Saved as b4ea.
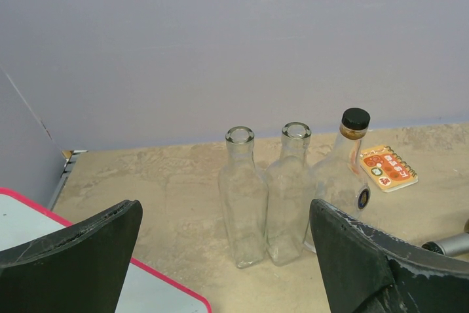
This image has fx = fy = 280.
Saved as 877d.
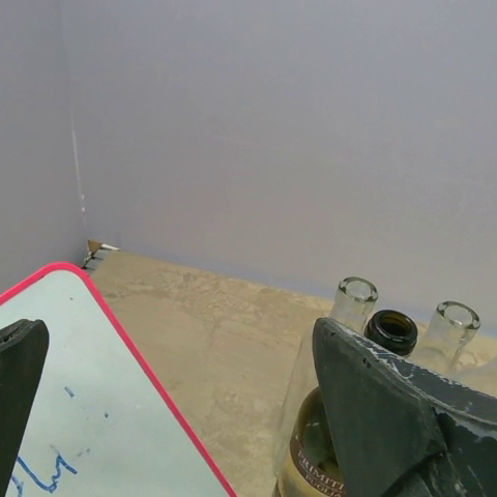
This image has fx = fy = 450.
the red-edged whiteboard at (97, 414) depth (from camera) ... 33.4 cm
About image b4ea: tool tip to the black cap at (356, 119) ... 21.6 cm
